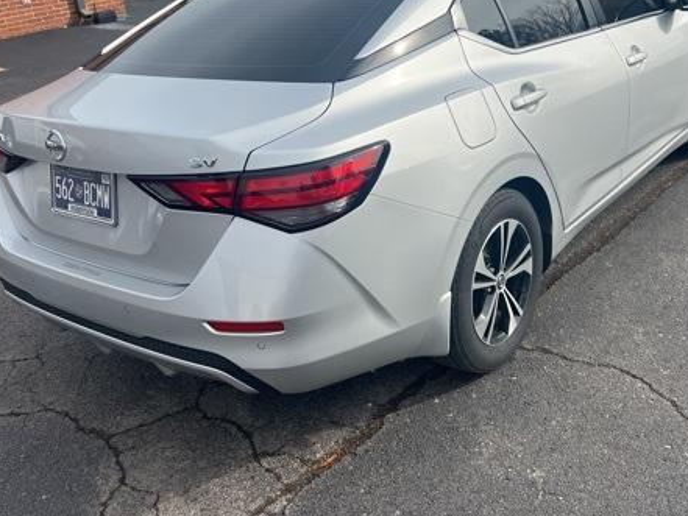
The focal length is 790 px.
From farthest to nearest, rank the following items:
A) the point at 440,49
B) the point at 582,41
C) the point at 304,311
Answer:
the point at 582,41
the point at 440,49
the point at 304,311

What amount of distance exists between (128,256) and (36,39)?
31.8ft

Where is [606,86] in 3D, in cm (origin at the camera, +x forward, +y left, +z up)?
(345, -118, 77)

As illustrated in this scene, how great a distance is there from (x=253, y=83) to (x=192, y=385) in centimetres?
129

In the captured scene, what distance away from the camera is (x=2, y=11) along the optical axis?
10925 mm

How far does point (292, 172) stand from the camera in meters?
2.21

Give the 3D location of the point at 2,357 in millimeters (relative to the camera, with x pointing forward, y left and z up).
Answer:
(3529, 1479, -430)

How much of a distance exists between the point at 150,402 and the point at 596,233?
8.02 ft

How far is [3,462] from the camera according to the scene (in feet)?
9.41

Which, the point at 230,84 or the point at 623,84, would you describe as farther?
the point at 623,84

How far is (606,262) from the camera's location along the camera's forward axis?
3.85 m

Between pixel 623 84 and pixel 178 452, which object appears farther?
pixel 623 84

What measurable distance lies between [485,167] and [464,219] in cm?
21

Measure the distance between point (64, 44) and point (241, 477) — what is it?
9382 mm

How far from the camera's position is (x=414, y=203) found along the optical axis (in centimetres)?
245

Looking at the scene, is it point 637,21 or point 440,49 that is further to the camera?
point 637,21

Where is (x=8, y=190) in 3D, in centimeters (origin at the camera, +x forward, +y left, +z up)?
(293, 122, 25)

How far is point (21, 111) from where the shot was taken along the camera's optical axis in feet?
9.27

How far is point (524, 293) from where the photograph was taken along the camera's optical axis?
316cm

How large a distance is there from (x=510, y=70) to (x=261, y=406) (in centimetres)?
158

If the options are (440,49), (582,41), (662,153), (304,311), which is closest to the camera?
(304,311)

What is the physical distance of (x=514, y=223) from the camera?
117 inches

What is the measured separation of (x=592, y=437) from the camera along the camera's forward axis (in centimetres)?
269
